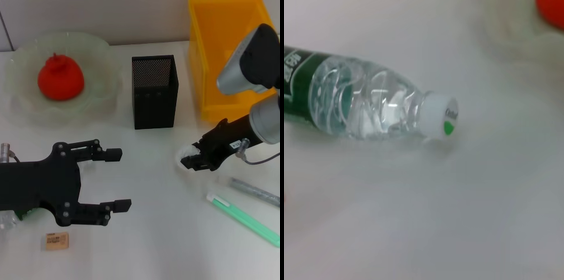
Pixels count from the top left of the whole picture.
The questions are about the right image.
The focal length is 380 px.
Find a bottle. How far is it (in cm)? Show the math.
Pixel: (350, 110)
Edges: (356, 138), (369, 62)
Size in pixels = √((369 - 356)² + (138 - 62)²) = 77 px
Actual size ≈ 5.7 cm
Distance = focal length × actual size / size in pixels = 380 × 5.7 / 77 = 28.1 cm
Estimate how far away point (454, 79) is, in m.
0.339
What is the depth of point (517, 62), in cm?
34.3
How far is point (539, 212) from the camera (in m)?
0.257
